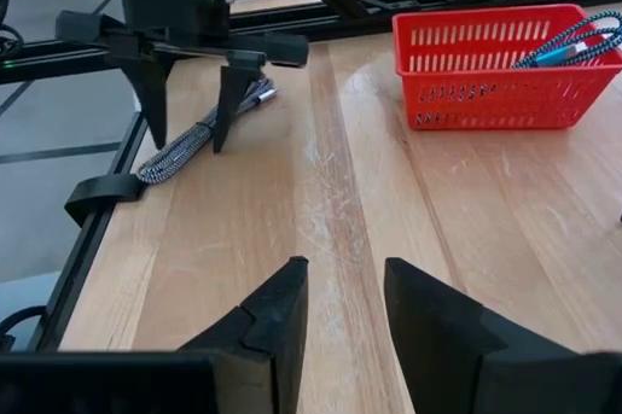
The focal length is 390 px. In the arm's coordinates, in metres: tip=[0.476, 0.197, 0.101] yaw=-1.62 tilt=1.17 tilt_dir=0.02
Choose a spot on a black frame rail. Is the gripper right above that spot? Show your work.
Black frame rail: at (100, 228)
Where the gripper would land: (362, 407)
Gap right in the image ≈ -0.174 m
Gap up in the image ≈ 0.124 m
Image right, in the arm's axes = (cos(yaw), sin(yaw)) = (cos(-1.62), sin(-1.62)) = (-0.049, -0.999)
Image up, in the arm's axes = (-sin(yaw), cos(yaw)) = (0.999, -0.049)
Move = gap right · image right + gap up · image up = -0.174 · (-0.049, -0.999) + 0.124 · (0.999, -0.049) = (0.132, 0.168) m
Goal = tip + move = (0.476, 0.197) + (0.132, 0.168) = (0.608, 0.365) m
Length of the move = √(0.132² + 0.168²) = 0.214 m
Lined up (within 0.02 m)? 0.214 ≥ 0.02, so no
